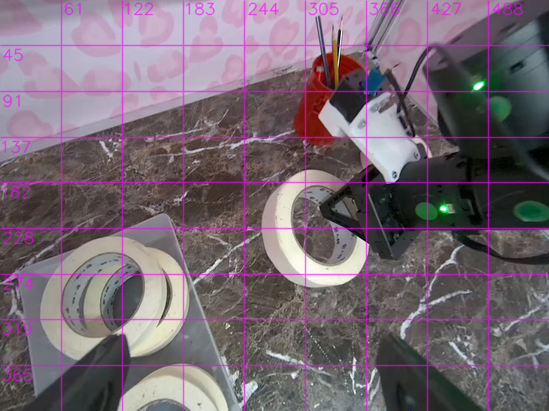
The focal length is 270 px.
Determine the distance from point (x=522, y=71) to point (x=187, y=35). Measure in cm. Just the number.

45.8

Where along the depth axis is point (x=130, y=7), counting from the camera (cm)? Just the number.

35.8

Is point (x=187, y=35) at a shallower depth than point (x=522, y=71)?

Nope.

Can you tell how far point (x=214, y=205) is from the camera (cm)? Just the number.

41.6

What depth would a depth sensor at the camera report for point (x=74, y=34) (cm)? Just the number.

34.4

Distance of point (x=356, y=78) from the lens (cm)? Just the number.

23.5

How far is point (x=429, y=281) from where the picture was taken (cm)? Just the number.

43.4

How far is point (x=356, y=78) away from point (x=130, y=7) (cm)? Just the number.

34.3

